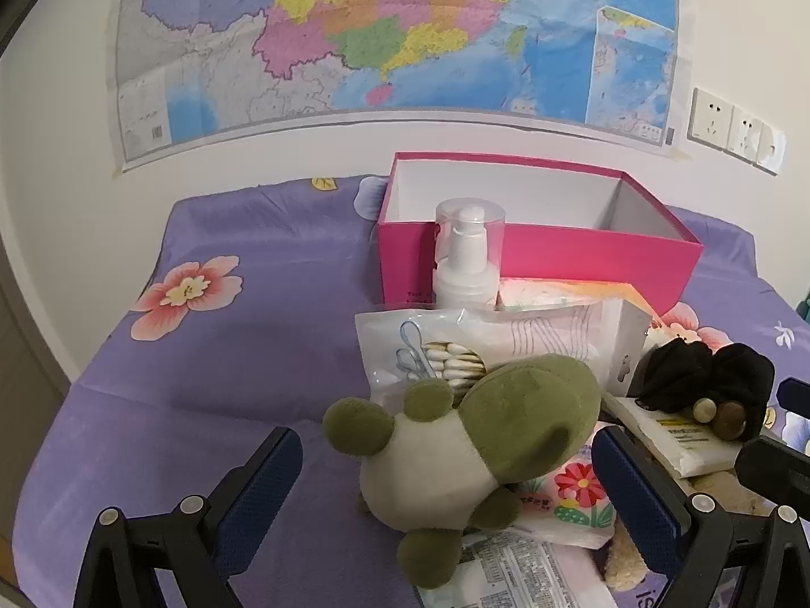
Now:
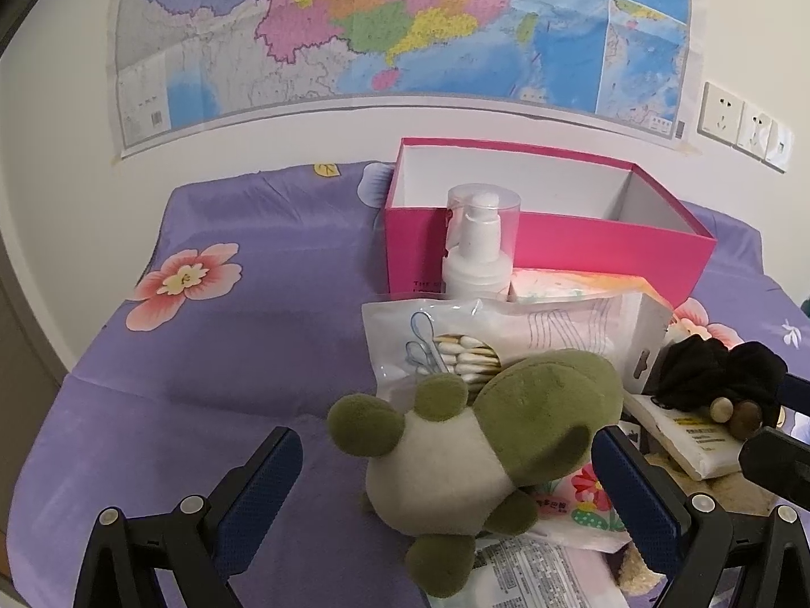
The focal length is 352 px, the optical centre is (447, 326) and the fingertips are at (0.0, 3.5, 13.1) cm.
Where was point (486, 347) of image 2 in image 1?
[471, 354]
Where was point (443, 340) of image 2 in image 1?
[431, 347]
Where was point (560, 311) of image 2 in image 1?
[542, 319]
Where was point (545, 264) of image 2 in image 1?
[533, 274]
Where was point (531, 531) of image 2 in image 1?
[515, 527]
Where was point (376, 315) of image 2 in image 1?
[368, 324]
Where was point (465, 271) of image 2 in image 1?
[453, 282]
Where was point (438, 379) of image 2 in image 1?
[426, 384]
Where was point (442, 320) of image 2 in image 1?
[430, 328]
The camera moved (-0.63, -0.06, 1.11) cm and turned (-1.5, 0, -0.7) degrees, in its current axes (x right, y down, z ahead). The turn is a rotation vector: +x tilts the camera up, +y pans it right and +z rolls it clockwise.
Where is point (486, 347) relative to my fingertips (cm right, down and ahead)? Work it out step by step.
Match in image 1: (471, 354)
Lens distortion: small
Corrected for the turn = (471, 354) rotated by (1.5, 0, 0.7) degrees = (471, 345)
Disparity in x = 471 - 486 = -15 px
Pixels from centre = 471 - 447 = 24 px
Depth = (focal length · move right - pixels from centre · move ahead) / disparity = (352 · (-0.63) - 24 · 1.11) / (-15) = (-221.76 - 26.64) / (-15) = -248.4 / (-15) = 16.6 cm
Right of the camera = (x - centre x) · depth / focal length = (486 - 447) · 16.6 / 352 = 1.8 cm
Down from the camera = (y - centre y) · depth / focal length = (347 - 326) · 16.6 / 352 = 1.0 cm
Offset = (right, down, depth) - fingertips = (1.8, 1.0, 16.6) - (0.0, 3.5, 13.1) = (1.8, -2.5, 3.5) cm
Between the fingers? no
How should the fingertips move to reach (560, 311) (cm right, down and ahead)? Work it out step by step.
Match in image 1: (542, 319)
Lens distortion: too large to triangulate
Depth by eye ≈ 16.6 cm
Right of the camera ≈ 5.5 cm
Down from the camera ≈ -0.7 cm
Offset = (right, down, depth) - fingertips = (5.5, -0.7, 16.6) - (0.0, 3.5, 13.1) = (5.5, -4.2, 3.5) cm
Between the fingers? no
